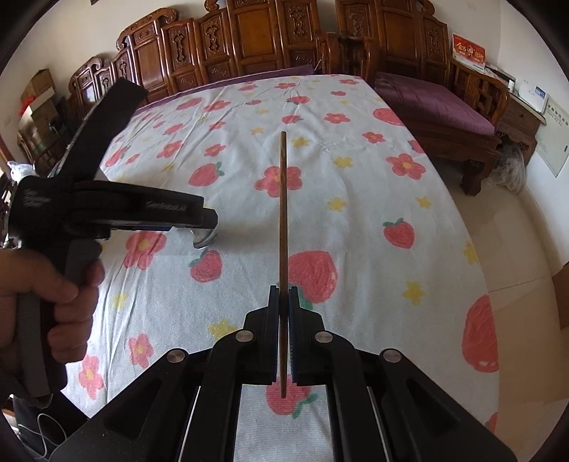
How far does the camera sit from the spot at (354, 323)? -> 15.7 centimeters.
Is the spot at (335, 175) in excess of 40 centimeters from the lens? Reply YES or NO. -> NO.
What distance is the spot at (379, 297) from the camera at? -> 16.5 centimeters.
